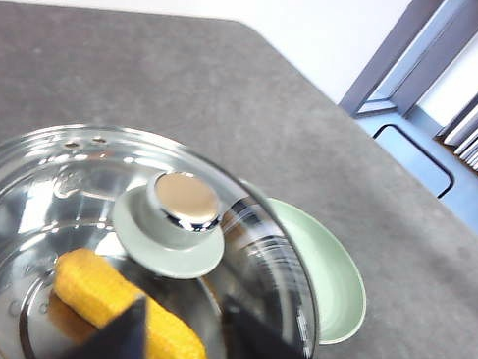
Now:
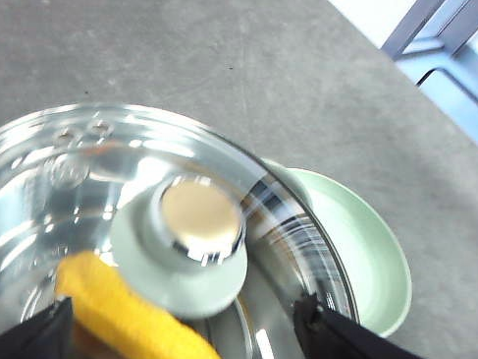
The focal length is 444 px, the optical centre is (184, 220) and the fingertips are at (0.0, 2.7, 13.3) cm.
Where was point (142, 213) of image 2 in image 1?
[139, 199]
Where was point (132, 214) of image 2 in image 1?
[131, 201]
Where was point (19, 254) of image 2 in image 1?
[27, 249]
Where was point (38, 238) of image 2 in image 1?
[43, 237]
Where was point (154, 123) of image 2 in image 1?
[144, 144]
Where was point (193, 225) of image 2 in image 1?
[181, 204]
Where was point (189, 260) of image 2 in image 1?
[180, 228]
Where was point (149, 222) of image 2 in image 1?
[146, 202]
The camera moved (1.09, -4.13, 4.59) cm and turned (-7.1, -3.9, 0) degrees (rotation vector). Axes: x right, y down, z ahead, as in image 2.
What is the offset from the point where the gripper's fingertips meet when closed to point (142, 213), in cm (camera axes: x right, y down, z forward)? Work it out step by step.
Same point in image 1: (139, 199)
Lens distortion: small
With the camera's turn undone = (139, 199) rotated by (7.1, 3.9, 0) degrees = (169, 143)
Parallax in y = 143 - 213 = -70 px
Pixels from centre = 143 - 220 = -77 px
Depth = (focal length · move down - pixels from centre · move ahead) / parallax = (444 · (-4.13) - (-77) · 4.59) / (-70) = (-1833.72 - (-353.43)) / (-70) = -1480.29 / (-70) = 21.1 cm
Right of the camera = (x - centre x) · depth / focal length = (142 - 184) · 21.1 / 444 = -2.0 cm
Down from the camera = (y - centre y) · depth / focal length = (213 - 220) · 21.1 / 444 = -0.3 cm
From the fingertips = (right, down, depth) - fingertips = (-2.0, -0.3, 21.1) - (0.0, 2.7, 13.3) = (-2.0, -3.0, 7.8) cm
Is that point where the fingertips would close? no
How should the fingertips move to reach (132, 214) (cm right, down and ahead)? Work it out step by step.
Same point in image 1: (131, 201)
Lens distortion: small
With the camera's turn undone = (131, 201) rotated by (7.1, 3.9, 0) degrees = (161, 146)
Parallax in y = 146 - 214 = -68 px
Pixels from centre = 146 - 220 = -74 px
Depth = (focal length · move down - pixels from centre · move ahead) / parallax = (444 · (-4.13) - (-74) · 4.59) / (-68) = (-1833.72 - (-339.66)) / (-68) = -1494.06 / (-68) = 22.0 cm
Right of the camera = (x - centre x) · depth / focal length = (132 - 184) · 22.0 / 444 = -2.6 cm
Down from the camera = (y - centre y) · depth / focal length = (214 - 220) · 22.0 / 444 = -0.3 cm
From the fingertips = (right, down, depth) - fingertips = (-2.6, -0.3, 22.0) - (0.0, 2.7, 13.3) = (-2.6, -3.0, 8.7) cm
Is that point where the fingertips would close? no
